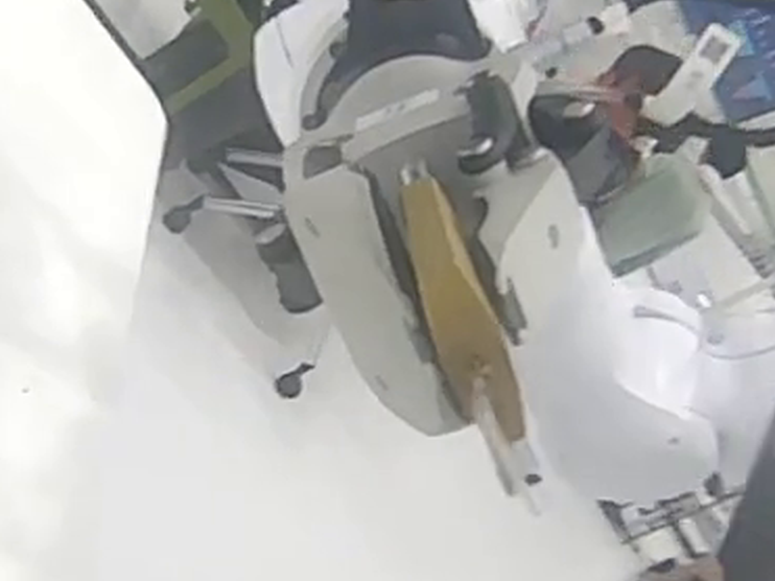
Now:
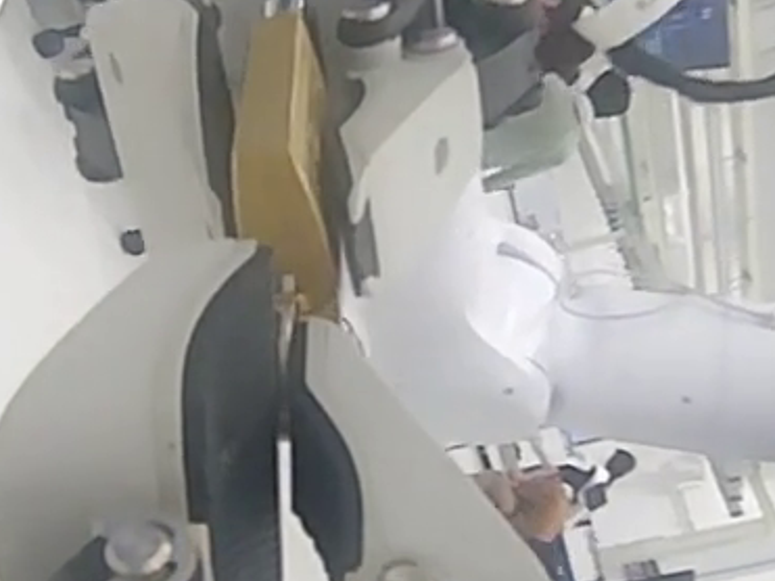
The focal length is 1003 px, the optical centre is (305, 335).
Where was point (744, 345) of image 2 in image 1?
out of view
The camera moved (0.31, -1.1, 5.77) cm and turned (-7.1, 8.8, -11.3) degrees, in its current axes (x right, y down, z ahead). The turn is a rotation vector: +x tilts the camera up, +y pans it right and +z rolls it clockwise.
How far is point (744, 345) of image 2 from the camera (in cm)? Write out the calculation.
Same point in image 1: out of view, so can't triangulate
Estimated depth ≈ 53.5 cm
